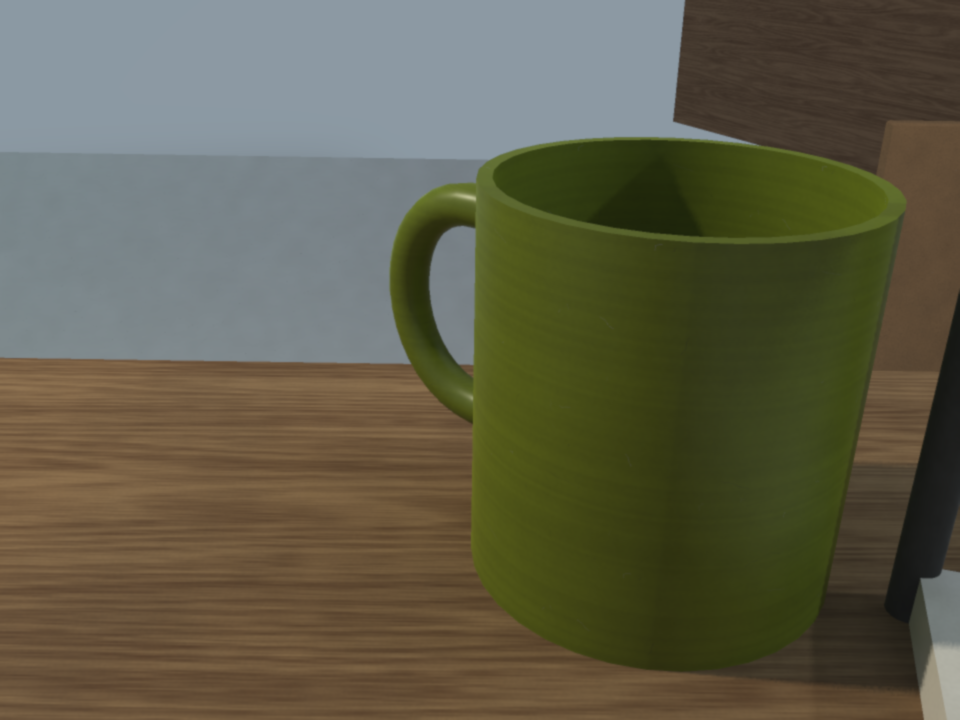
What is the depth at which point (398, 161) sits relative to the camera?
4582 millimetres

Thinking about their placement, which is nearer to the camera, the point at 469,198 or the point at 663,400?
the point at 663,400

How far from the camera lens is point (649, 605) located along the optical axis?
175 mm

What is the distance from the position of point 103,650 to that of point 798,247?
14.6 cm

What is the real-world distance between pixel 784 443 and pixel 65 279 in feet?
10.492

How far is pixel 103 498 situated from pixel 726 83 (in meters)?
5.359

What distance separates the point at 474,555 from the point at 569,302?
0.241 ft

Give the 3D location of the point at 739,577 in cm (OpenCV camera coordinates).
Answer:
(4.7, 3.9, 17.3)

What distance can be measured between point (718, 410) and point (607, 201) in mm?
76

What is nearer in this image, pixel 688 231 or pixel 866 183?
pixel 866 183

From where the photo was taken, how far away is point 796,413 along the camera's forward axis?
16.1cm

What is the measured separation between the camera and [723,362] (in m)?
0.154

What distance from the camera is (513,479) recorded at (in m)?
0.181

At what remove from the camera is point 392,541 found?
0.711ft

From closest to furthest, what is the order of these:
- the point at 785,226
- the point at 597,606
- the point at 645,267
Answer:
1. the point at 645,267
2. the point at 597,606
3. the point at 785,226

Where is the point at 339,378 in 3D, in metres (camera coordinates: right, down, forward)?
(-0.043, 0.006, 0.293)

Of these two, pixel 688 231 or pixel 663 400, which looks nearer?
pixel 663 400

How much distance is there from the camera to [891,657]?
185mm

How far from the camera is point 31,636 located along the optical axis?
187 millimetres

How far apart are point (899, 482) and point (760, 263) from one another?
12.4cm

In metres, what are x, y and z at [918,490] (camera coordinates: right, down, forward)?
(0.084, 0.025, 0.184)

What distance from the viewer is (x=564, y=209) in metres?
0.215

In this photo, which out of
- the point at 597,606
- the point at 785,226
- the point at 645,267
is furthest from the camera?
the point at 785,226
